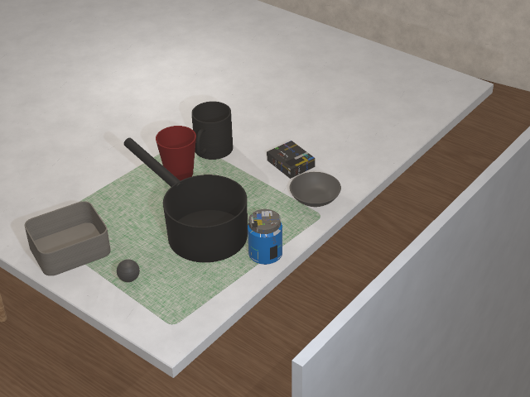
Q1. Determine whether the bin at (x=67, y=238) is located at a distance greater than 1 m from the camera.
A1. Yes

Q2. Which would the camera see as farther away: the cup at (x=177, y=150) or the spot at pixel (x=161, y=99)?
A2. The spot at pixel (x=161, y=99) is the more distant one.

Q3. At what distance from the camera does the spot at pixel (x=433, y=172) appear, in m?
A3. About 3.70 m.

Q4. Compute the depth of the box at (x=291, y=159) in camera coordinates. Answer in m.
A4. Roughly 2.15 m.

